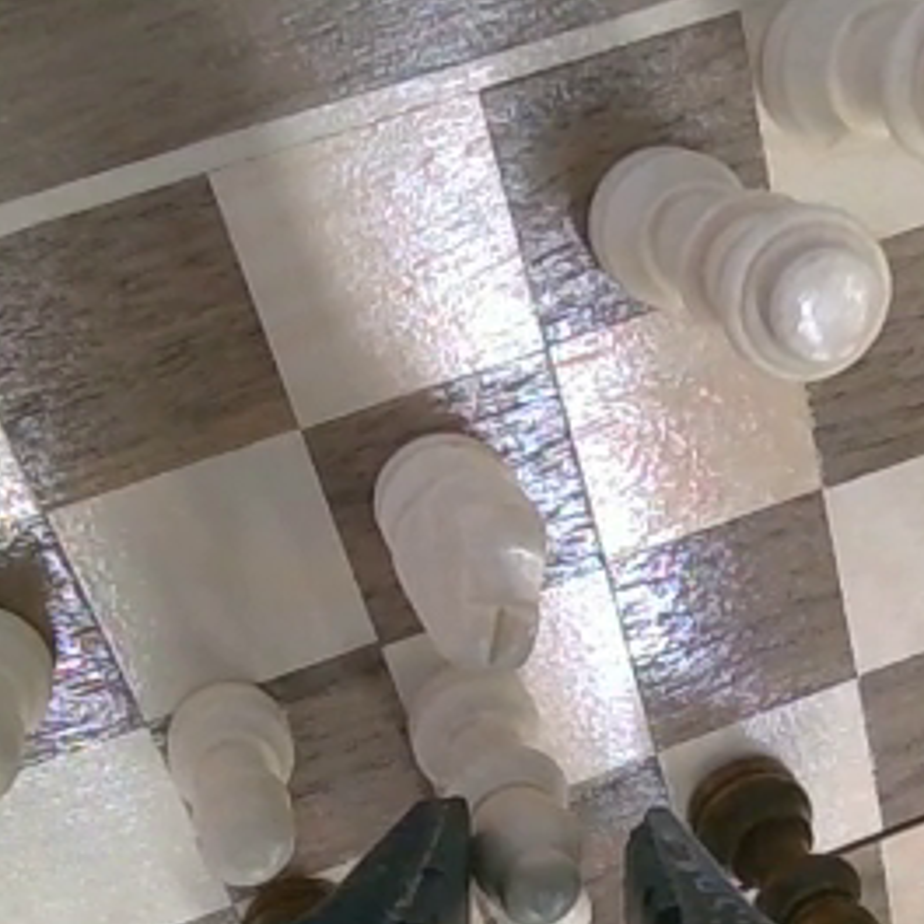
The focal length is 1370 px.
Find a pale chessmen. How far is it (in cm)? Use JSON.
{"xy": [778, 271], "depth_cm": 11.6}
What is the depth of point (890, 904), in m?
0.216
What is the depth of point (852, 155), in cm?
16.1
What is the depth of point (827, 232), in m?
0.117
